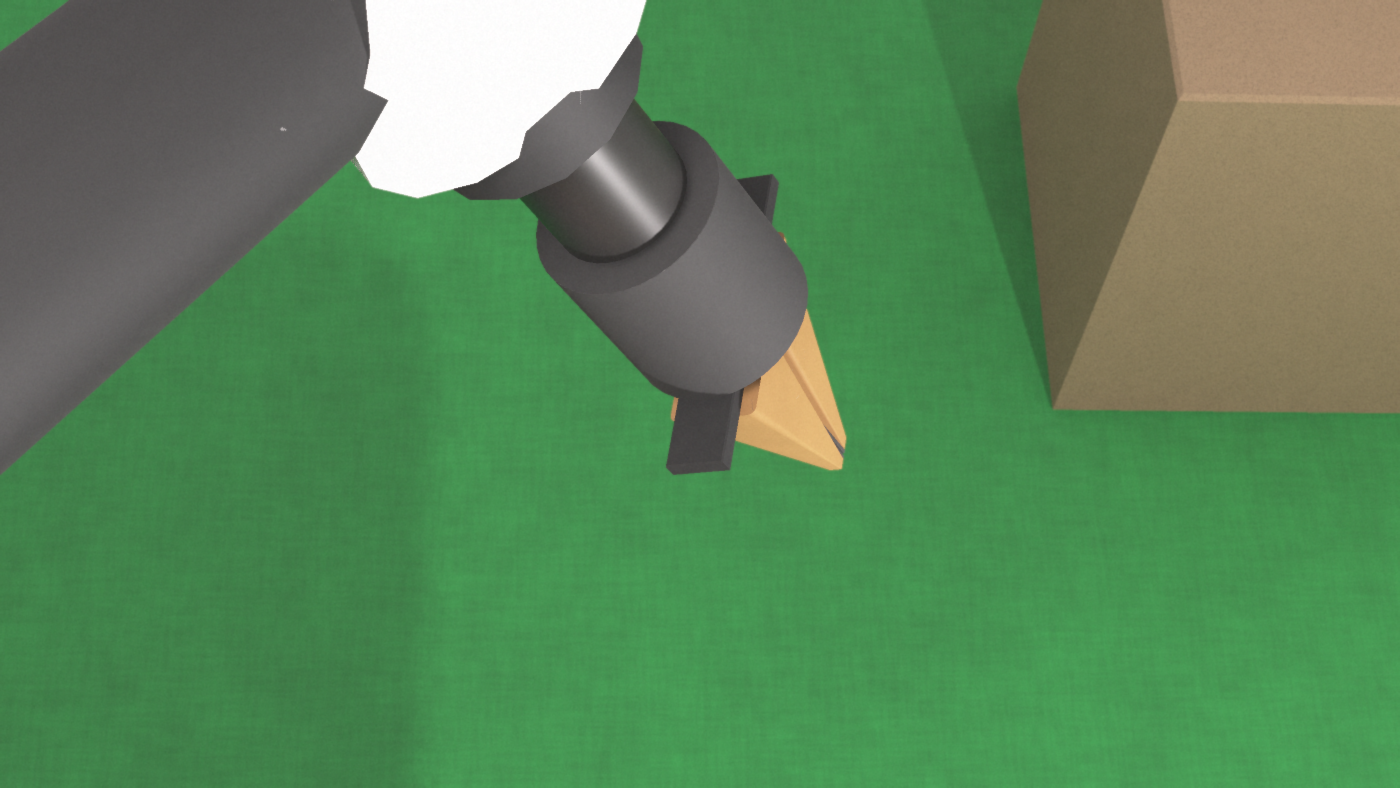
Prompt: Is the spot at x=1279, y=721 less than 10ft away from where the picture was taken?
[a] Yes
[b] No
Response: [a] Yes

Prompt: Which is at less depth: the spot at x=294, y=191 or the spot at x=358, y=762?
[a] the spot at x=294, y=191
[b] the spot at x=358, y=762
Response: [a] the spot at x=294, y=191

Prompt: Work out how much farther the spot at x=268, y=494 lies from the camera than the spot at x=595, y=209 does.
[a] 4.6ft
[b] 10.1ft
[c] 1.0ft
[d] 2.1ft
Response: [a] 4.6ft

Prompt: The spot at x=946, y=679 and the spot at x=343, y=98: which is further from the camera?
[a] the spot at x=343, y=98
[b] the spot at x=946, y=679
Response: [b] the spot at x=946, y=679

